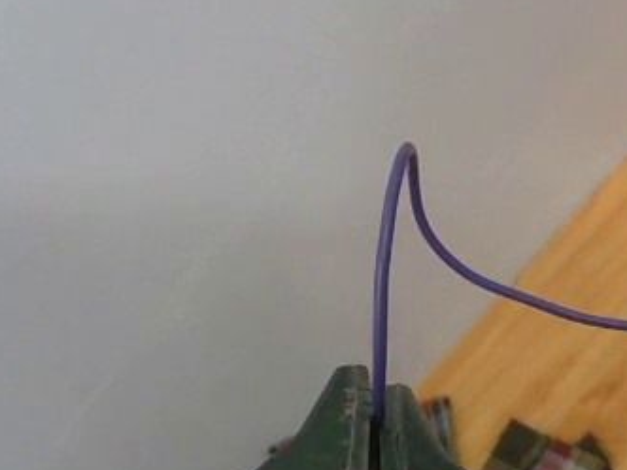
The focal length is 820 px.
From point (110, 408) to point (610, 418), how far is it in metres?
0.349

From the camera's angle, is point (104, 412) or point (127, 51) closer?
point (127, 51)

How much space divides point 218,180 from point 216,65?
0.073 m

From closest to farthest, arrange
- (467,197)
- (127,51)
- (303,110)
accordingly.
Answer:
(127,51) < (303,110) < (467,197)

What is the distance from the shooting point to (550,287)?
63.2 cm

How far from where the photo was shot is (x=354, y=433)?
0.110m

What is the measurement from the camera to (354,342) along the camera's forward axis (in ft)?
2.071

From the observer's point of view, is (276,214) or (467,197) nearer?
(276,214)

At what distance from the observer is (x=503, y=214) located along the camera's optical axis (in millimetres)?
626

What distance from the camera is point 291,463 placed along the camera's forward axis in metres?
0.099

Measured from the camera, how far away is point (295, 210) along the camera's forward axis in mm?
555

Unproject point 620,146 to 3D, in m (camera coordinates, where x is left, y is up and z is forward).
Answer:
(-0.244, 0.070, 0.635)

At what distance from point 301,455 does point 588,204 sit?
1.942 ft

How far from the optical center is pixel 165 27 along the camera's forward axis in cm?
46.7

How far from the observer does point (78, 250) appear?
51.0cm

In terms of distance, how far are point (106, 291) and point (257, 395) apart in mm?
153

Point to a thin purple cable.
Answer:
[595, 319]

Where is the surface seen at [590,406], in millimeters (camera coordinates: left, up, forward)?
(-197, -122, 559)
